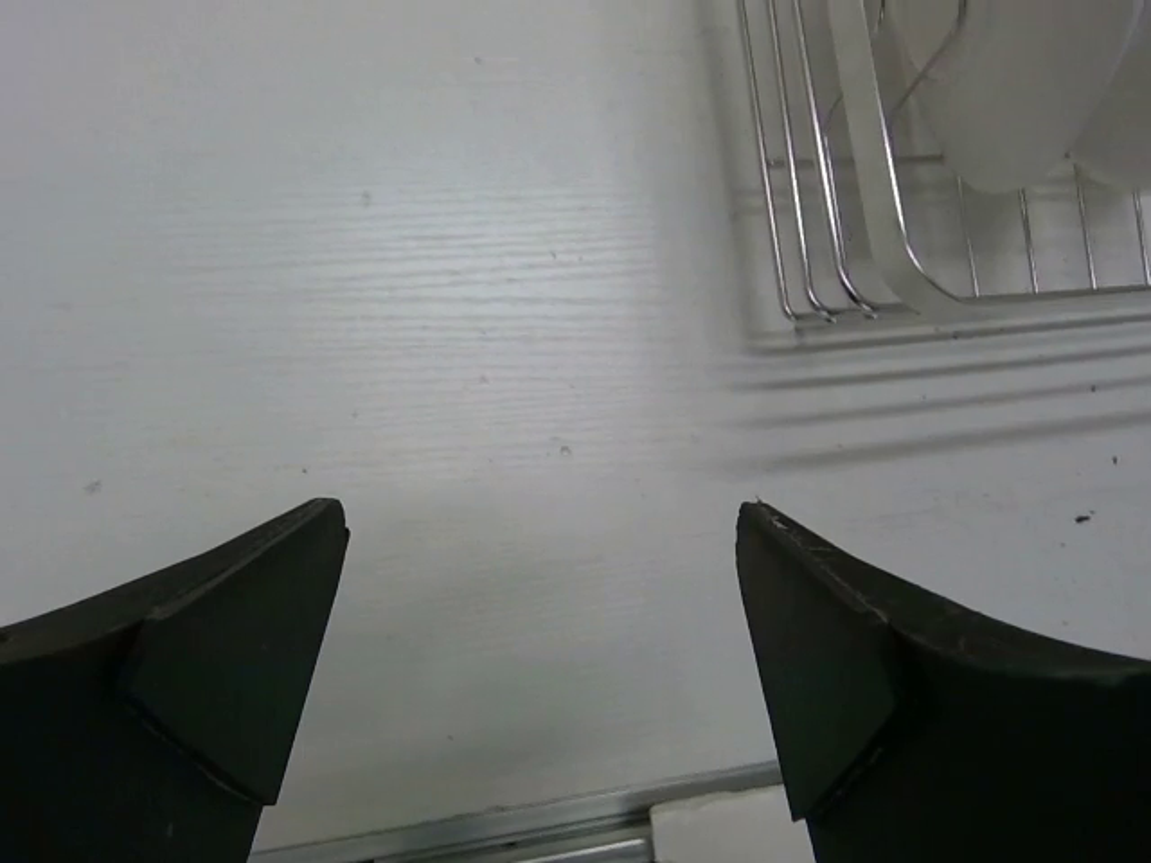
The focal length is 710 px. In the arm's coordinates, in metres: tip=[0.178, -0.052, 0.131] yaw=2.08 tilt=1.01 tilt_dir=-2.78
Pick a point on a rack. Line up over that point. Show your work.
Rack: at (993, 250)
Where the gripper would land: (479, 516)
Gap right in the image ≈ 0.235 m
Gap up in the image ≈ 0.121 m
Image right, in the arm's axes = (cos(yaw), sin(yaw)) = (cos(2.08), sin(2.08)) = (-0.487, 0.873)
Image up, in the arm's axes = (-sin(yaw), cos(yaw)) = (-0.873, -0.487)
Move = gap right × image right + gap up × image up = 0.235 × (-0.487, 0.873) + 0.121 × (-0.873, -0.487) = (-0.220, 0.146) m
New position = tip + move = (0.178, -0.052) + (-0.220, 0.146) = (-0.042, 0.094) m
Distance to move = √((-0.220)² + 0.146²) = 0.264 m
Lined up to begin with (within 0.02 m)? 0.264 ≥ 0.02, so no
